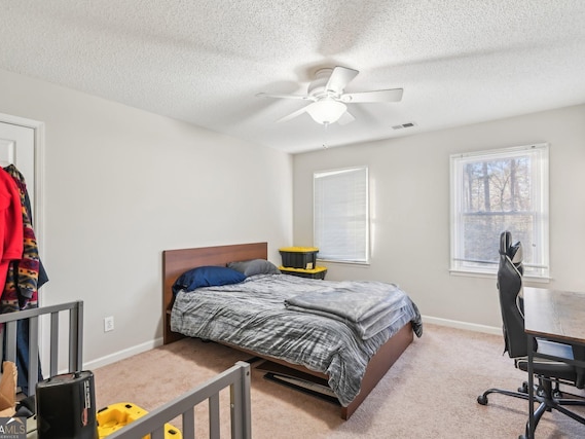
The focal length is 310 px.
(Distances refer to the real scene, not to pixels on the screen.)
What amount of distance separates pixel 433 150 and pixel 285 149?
2.16 metres

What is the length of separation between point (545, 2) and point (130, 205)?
136 inches

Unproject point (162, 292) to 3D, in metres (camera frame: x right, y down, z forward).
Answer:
(-1.40, 0.79, 3.36)

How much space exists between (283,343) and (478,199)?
2.85 meters

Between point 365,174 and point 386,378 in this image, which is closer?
point 386,378

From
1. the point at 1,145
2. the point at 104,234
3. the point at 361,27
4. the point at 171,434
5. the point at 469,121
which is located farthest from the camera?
the point at 469,121

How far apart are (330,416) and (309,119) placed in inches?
111

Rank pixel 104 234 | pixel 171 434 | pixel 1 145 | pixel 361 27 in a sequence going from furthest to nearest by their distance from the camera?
1. pixel 104 234
2. pixel 1 145
3. pixel 361 27
4. pixel 171 434

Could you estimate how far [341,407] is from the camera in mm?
2108

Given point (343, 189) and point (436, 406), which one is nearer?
point (436, 406)

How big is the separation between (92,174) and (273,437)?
262 cm

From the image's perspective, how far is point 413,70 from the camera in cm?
240

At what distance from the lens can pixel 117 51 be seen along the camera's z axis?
2136mm

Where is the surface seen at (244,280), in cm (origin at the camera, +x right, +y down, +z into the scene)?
(-58, 73, 375)

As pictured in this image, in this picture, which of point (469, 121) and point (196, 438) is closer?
point (196, 438)

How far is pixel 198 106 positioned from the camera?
3.11 m

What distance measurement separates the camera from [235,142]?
4.24 m

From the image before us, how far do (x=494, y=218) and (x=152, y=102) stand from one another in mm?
3850

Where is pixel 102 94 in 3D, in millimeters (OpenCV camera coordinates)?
(-1722, -1134, 2808)

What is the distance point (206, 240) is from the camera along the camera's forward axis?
12.5 ft

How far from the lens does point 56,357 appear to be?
5.17 ft

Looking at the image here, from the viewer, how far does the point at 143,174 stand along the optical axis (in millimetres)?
3215

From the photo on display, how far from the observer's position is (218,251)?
3922 mm
